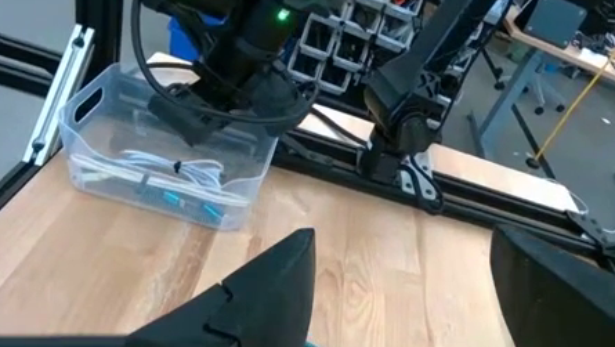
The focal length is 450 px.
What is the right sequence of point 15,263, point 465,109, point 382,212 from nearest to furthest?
point 15,263 < point 382,212 < point 465,109

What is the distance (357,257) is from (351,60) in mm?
1786

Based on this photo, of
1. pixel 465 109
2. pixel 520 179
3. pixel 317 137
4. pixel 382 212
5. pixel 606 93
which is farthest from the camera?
pixel 606 93

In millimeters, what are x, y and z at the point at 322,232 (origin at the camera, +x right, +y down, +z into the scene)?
(19, 69, 518)

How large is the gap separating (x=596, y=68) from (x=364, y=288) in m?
1.996

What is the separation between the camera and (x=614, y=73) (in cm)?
194.3

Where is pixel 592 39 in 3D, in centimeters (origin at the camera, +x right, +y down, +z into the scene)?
(150.5, -71.0, 217.0)

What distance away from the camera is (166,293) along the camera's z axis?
40.9 cm

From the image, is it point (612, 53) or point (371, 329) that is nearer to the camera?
point (371, 329)

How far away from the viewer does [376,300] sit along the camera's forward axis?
46.4 centimetres

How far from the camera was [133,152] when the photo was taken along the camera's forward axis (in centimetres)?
51.5

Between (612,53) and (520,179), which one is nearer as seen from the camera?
(520,179)

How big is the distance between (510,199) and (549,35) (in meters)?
1.671

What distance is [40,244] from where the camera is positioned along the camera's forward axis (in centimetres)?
41.4

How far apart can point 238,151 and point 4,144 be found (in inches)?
53.84

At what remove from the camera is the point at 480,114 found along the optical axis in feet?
9.716

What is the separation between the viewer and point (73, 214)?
44.7cm

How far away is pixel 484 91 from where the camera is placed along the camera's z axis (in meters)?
3.297

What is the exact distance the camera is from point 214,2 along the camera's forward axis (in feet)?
1.209

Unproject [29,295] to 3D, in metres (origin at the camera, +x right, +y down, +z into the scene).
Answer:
(-0.217, 0.096, 0.377)

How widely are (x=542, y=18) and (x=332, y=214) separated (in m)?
1.868

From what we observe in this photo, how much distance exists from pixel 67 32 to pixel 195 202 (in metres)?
2.143

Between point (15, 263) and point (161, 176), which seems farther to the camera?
point (161, 176)
